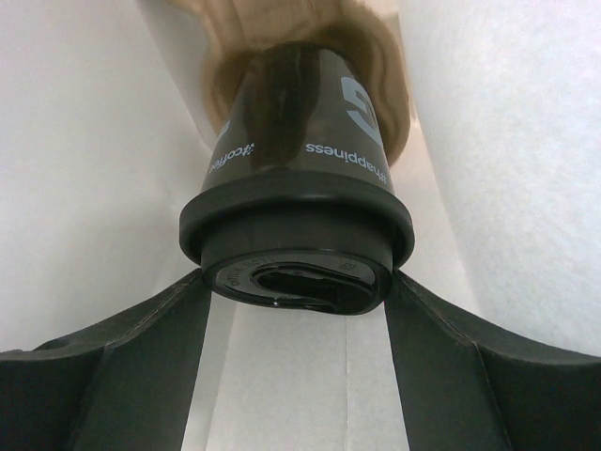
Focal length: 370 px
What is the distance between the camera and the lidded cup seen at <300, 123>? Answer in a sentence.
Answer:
Its depth is about 13.2 cm.
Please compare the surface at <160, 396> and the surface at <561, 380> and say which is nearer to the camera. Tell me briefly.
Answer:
Looks like the surface at <561, 380>.
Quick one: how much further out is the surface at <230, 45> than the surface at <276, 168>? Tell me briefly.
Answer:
Close to 7.5 cm.
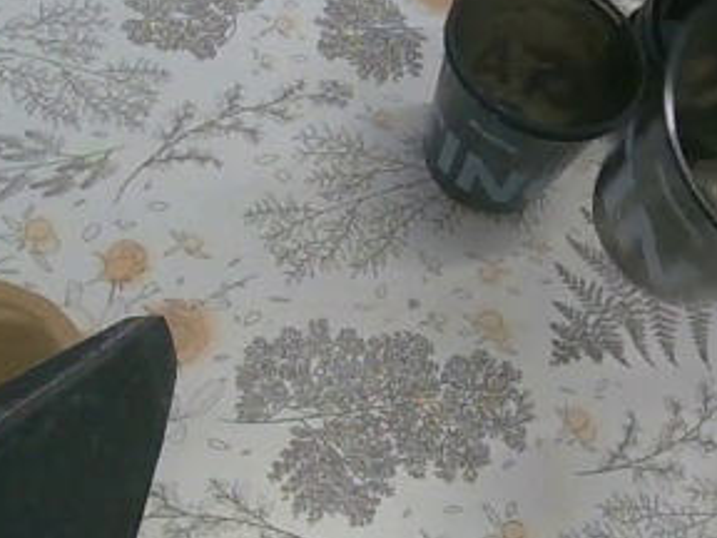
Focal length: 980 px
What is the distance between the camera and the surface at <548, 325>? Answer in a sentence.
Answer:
Its depth is about 45.9 cm.
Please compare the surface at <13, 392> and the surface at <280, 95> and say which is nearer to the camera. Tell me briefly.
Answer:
Looks like the surface at <13, 392>.
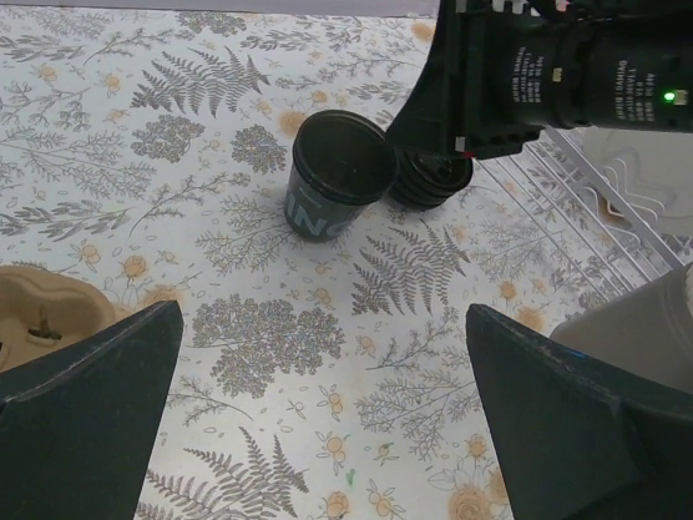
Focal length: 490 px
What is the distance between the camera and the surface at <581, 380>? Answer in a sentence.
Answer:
Its depth is about 8.9 cm.
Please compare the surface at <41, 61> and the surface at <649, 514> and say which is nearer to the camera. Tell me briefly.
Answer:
Looks like the surface at <649, 514>.
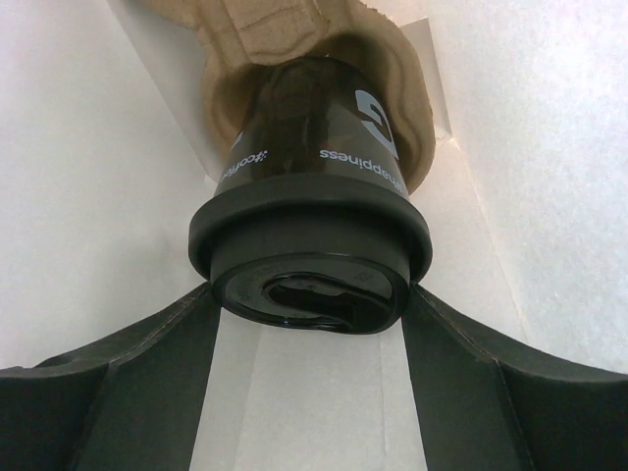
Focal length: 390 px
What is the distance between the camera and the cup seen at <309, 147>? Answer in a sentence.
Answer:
Its depth is about 13.1 cm.
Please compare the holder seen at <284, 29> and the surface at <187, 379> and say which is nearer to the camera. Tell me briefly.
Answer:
Looks like the surface at <187, 379>.
